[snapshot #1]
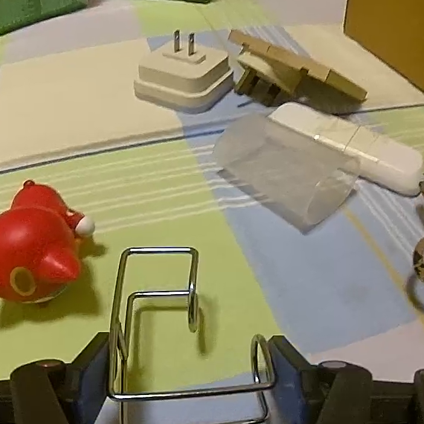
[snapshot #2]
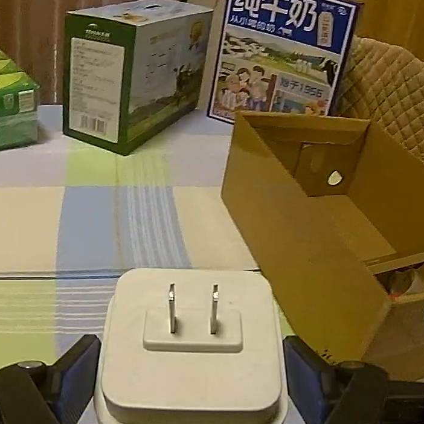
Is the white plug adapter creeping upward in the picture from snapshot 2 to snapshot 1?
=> yes
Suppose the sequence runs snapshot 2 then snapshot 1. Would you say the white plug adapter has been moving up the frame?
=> yes
